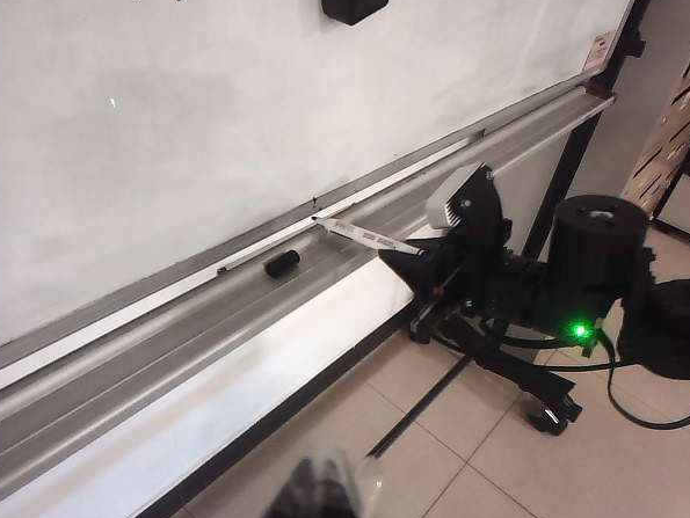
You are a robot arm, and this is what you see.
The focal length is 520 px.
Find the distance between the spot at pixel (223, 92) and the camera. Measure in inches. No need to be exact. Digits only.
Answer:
15
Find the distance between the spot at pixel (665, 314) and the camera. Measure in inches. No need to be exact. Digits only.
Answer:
14
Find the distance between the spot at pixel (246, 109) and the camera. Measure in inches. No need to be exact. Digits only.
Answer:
16
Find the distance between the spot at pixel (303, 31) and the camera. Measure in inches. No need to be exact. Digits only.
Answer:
16
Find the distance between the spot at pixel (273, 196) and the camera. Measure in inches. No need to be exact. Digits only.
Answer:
19
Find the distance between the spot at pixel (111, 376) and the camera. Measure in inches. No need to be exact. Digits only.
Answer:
15
